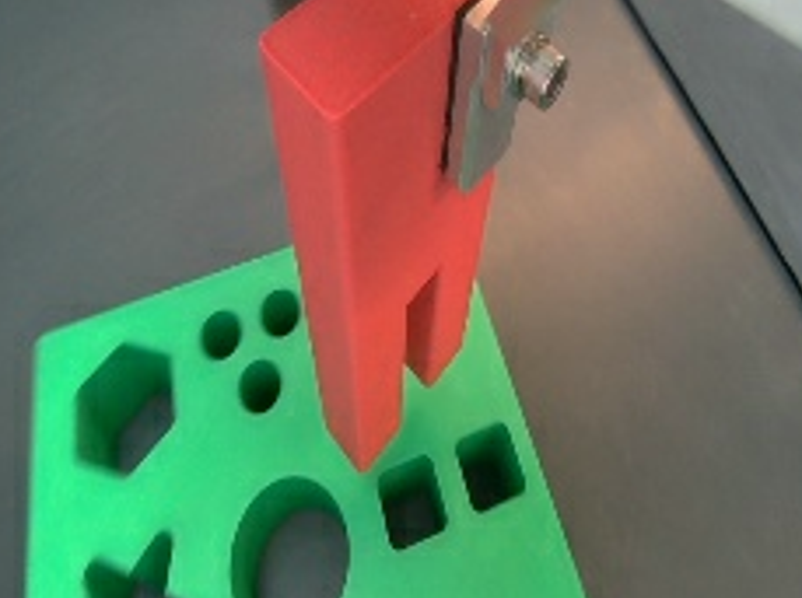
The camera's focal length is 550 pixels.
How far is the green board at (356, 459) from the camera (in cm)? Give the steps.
Real size ~ 23.5 cm
Edge pixels: (33, 459), (534, 459)
Apparent size = 534 - 33 = 501 px
Depth = focal length * real size / apparent size = 550 * 23.5 / 501 = 25.8 cm
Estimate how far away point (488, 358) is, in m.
0.277
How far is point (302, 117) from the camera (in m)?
0.112
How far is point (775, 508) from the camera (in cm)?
29.1
